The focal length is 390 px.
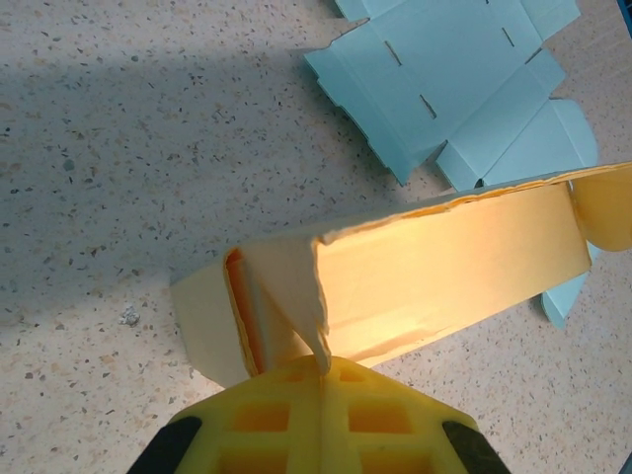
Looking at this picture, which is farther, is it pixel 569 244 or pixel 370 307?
pixel 569 244

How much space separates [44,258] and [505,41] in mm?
383

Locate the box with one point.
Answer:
(434, 268)

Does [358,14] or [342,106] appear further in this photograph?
[358,14]

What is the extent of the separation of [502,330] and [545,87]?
23.7 cm

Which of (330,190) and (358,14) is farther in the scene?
(358,14)

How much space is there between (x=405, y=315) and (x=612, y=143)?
427 millimetres

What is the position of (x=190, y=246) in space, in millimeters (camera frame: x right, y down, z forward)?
(-60, 5, 184)

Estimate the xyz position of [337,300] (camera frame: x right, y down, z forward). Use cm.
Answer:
(0.6, 1.9, 11.4)

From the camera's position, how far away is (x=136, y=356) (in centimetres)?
16.6

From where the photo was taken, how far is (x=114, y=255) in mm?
168

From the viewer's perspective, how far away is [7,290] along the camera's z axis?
0.487ft

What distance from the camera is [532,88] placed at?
0.35 metres

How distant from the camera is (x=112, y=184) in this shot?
0.17 m

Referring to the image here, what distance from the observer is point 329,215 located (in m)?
0.23

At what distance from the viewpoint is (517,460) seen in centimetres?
26.3

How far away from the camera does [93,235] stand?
6.52 inches

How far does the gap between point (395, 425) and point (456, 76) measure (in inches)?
11.70
